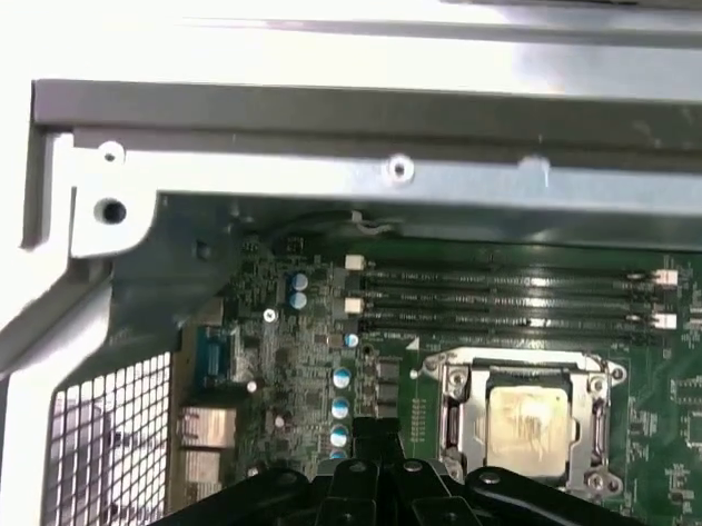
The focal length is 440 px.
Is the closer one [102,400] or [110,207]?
[110,207]

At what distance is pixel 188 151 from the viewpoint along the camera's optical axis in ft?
0.248

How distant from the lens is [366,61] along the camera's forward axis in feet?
0.828

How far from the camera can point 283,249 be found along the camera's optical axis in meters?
0.224

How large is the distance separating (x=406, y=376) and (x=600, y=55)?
212mm

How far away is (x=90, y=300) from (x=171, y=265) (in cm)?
3.1

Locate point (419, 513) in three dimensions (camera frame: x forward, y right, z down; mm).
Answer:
(89, 14, 51)

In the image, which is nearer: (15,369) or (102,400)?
(15,369)

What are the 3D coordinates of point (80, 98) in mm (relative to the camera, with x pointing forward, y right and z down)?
(76, -47, -28)

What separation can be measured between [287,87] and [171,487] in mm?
182

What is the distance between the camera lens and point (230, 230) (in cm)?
16.4

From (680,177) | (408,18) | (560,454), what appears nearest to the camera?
(680,177)

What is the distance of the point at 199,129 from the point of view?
0.248 feet

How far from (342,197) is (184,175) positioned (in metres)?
0.027

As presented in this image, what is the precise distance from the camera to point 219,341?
8.61 inches

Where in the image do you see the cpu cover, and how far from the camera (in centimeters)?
[526,367], 21.7 centimeters

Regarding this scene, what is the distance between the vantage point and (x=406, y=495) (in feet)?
0.326

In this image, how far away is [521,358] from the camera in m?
0.219
